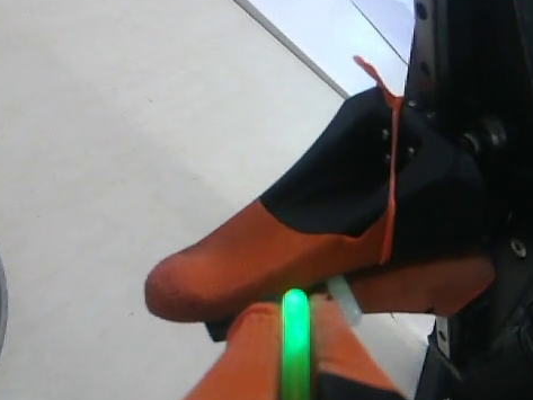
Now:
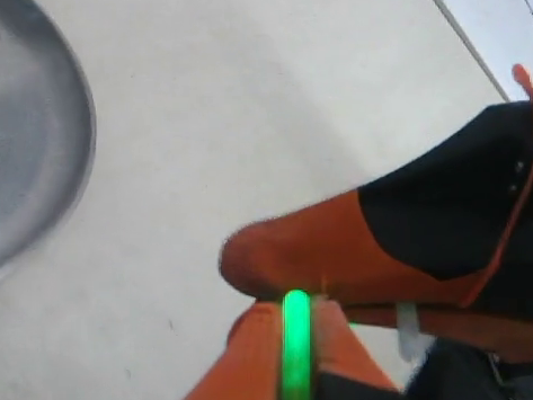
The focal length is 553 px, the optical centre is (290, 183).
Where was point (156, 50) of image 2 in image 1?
[60, 185]
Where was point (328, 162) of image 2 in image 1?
hidden
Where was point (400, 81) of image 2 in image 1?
hidden
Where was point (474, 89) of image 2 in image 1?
hidden
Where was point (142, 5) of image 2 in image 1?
[39, 145]
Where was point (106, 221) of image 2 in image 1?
[31, 377]
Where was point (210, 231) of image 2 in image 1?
[148, 358]
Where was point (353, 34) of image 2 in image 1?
[258, 127]
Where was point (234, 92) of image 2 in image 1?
[150, 209]
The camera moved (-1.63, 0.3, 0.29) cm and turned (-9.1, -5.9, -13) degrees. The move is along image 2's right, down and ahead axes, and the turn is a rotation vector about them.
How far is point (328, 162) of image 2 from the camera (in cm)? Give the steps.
Match in image 1: hidden, so can't triangulate
Depth ≈ 53.2 cm
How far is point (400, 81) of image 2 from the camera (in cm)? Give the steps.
Match in image 1: hidden, so can't triangulate
Depth ≈ 68.3 cm
